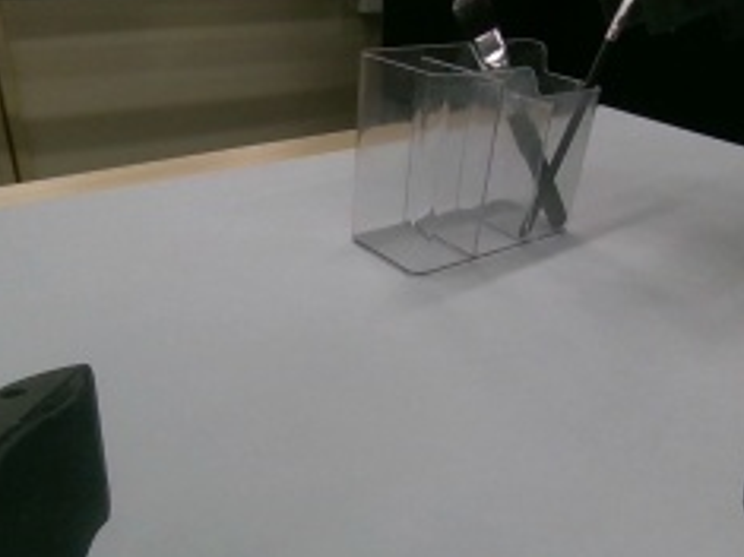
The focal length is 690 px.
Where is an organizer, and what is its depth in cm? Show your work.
Location: (457, 194)
Opposite edges: (468, 261), (480, 68)
Span in the image = √((480 − 468)² + (261 − 68)²) = 193 px
True span ≈ 9.9 cm
Distance from the camera = focal length × true span / span in the image = 690 × 9.9 / 193 = 35.4 cm
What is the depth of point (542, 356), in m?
0.300
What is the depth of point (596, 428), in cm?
25.9
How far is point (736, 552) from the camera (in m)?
0.212
